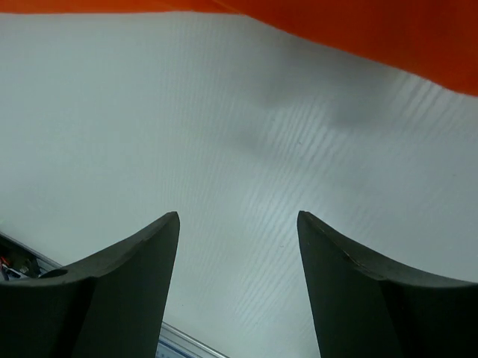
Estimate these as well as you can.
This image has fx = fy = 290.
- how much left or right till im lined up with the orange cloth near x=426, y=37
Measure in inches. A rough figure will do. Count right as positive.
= 4
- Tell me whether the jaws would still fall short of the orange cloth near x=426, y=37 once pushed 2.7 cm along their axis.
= Yes.
